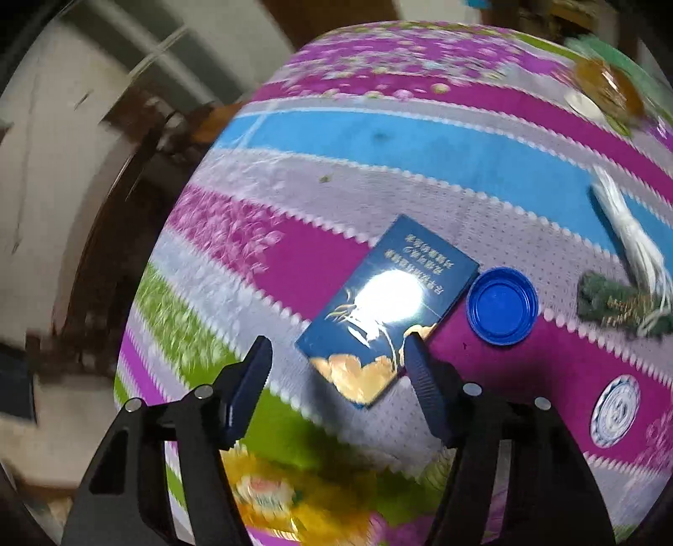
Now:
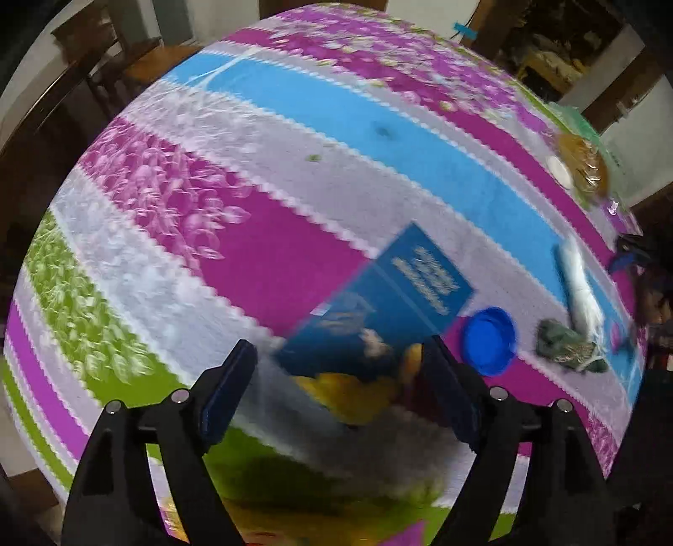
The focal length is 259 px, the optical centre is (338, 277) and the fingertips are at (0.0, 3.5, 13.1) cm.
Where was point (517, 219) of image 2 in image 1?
[532, 170]
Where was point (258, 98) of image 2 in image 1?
[281, 144]
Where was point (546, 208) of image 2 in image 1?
[570, 149]
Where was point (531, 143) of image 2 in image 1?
[542, 88]
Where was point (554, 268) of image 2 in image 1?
[592, 211]
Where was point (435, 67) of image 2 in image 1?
[426, 55]
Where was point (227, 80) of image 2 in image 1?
[258, 136]
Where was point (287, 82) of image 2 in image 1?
[301, 123]
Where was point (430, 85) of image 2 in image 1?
[422, 74]
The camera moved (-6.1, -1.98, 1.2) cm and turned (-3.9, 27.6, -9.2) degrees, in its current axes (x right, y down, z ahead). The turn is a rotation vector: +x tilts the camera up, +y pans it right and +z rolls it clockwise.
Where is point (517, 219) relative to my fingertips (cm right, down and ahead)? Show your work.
Match in image 1: (532, 170)
Lens distortion: noticeable, but triangulation still works here
Without the rotation = (532, 170) rotated by (3.9, -27.6, 9.2) degrees = (395, 191)
Disparity in x = 395 - 517 = -122 px
Pixels from centre = 395 - 338 = 57 px
Depth = (focal length * move right - pixels from centre * move ahead) / disparity = (259 * (-6.1) - 57 * 1.2) / (-122) = (-1579.9 - 68.4) / (-122) = -1648.3 / (-122) = 13.5 cm
Right of the camera: about 11.6 cm
Down from the camera: about -3.8 cm
From the fingertips = (right, down, depth) - fingertips = (11.6, -3.8, 13.5) - (0.0, 3.5, 13.1) = (11.6, -7.3, 0.4) cm
Between the fingers? no
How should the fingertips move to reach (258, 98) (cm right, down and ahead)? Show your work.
Match in image 1: (281, 144)
Lens distortion: too large to triangulate
Depth: about 14.1 cm
Right of the camera: about -5.6 cm
Down from the camera: about -12.4 cm
From the fingertips = (right, down, depth) - fingertips = (-5.6, -12.4, 14.1) - (0.0, 3.5, 13.1) = (-5.6, -15.9, 1.0) cm
Between the fingers? no
